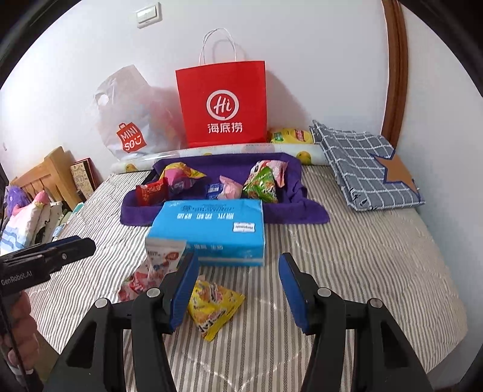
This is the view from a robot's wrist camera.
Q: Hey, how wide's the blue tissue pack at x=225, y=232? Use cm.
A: around 9.3cm
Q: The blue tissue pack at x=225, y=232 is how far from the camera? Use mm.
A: around 225mm
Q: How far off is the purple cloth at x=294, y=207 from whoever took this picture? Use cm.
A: around 28.9cm
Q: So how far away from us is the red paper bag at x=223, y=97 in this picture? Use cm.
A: around 40.8cm
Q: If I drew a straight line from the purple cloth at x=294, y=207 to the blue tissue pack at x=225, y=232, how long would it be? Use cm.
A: around 12.6cm
